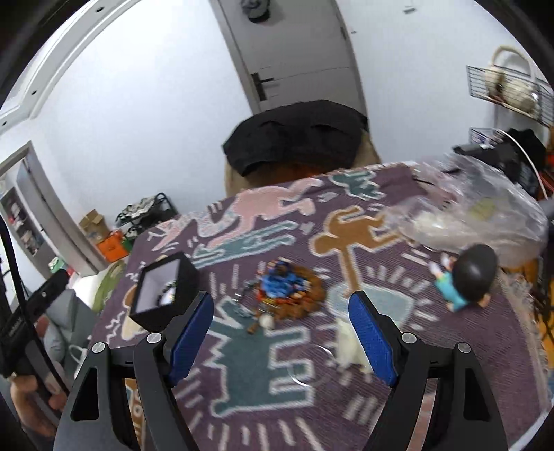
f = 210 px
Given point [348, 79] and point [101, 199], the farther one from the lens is point [101, 199].
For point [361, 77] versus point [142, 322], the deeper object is point [361, 77].
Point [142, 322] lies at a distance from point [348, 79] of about 1.82 metres.
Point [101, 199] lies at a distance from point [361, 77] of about 2.77 metres.
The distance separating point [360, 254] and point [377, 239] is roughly 0.04 metres.
